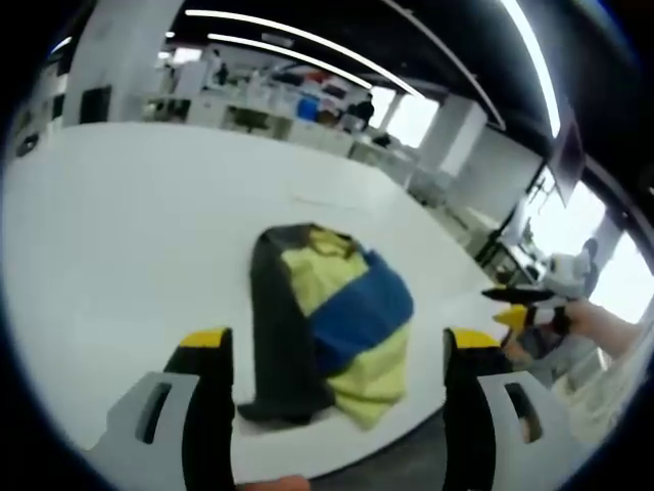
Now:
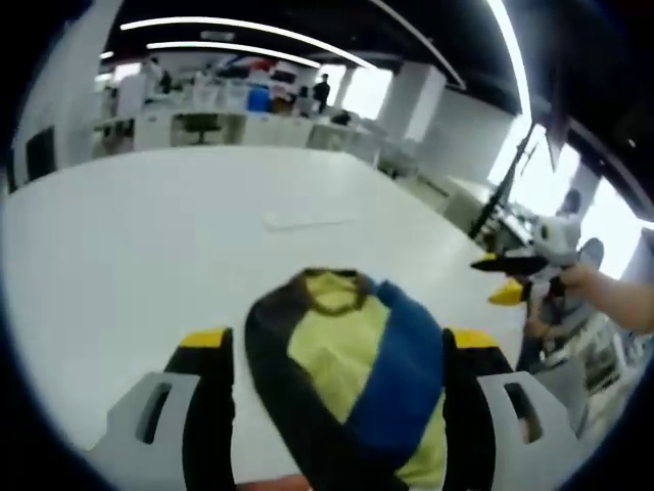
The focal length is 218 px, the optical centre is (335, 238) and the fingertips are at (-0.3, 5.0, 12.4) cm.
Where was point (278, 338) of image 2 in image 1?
[279, 250]
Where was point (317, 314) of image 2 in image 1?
[312, 251]
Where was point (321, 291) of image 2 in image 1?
[320, 239]
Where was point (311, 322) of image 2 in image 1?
[305, 253]
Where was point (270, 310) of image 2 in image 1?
[279, 235]
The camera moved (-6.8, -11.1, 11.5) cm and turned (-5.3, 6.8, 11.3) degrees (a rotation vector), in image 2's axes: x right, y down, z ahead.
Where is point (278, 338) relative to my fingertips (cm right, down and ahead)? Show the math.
Same point in image 1: (279, 250)
Lens distortion: too large to triangulate
Depth ≈ 22.9 cm
Right of the camera ≈ -6.7 cm
Down from the camera ≈ 11.5 cm
From the fingertips = (right, down, depth) − fingertips = (-6.7, 11.5, 22.9) − (-0.3, 5.0, 12.4) = (-6.4, 6.5, 10.5) cm
Would the fingertips close on that exact spot? no
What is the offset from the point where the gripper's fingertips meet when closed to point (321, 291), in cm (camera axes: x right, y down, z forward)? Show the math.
Same point in image 1: (320, 239)
Lens distortion: small
Corrected for the turn = (320, 239) rotated by (5.3, -6.8, -11.3) degrees = (292, 224)
Disparity in y = 224 − 291 = -67 px
Pixels from centre = 224 − 238 = -14 px
Depth = (focal length × move down − pixels from centre × move ahead) / disparity = (218 × (-11.1) − (-14) × 11.5) / (-67) = (-2419.8 − (-161)) / (-67) = -2258.8 / (-67) = 33.7 cm
Right of the camera = (x − centre x) × depth / focal length = (321 − 335) × 33.7 / 218 = -2.2 cm
Down from the camera = (y − centre y) × depth / focal length = (291 − 238) × 33.7 / 218 = 8.2 cm
From the fingertips = (right, down, depth) − fingertips = (-2.2, 8.2, 33.7) − (-0.3, 5.0, 12.4) = (-1.9, 3.2, 21.3) cm
Would the fingertips close on that exact spot? no
